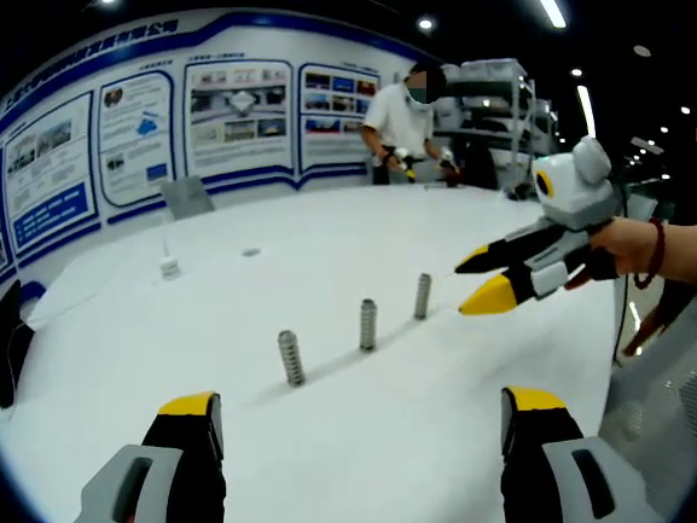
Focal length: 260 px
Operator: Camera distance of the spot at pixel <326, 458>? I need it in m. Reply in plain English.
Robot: The distance between the camera and the spot at pixel <326, 458> comes out to 0.145m.
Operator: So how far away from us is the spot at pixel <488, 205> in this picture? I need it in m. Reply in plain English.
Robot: In this image, the depth of the spot at pixel <488, 205> is roughly 1.013m.
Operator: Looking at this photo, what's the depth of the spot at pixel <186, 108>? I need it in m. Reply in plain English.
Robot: The picture puts the spot at pixel <186, 108> at a depth of 1.462m.
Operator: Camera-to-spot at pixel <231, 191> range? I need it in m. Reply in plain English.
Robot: The spot at pixel <231, 191> is at a depth of 1.996m.
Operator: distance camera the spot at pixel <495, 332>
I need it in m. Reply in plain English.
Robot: The spot at pixel <495, 332> sits 0.264m from the camera.
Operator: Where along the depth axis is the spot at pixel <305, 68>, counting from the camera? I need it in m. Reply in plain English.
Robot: From the look of it, the spot at pixel <305, 68> is 1.872m from the camera.
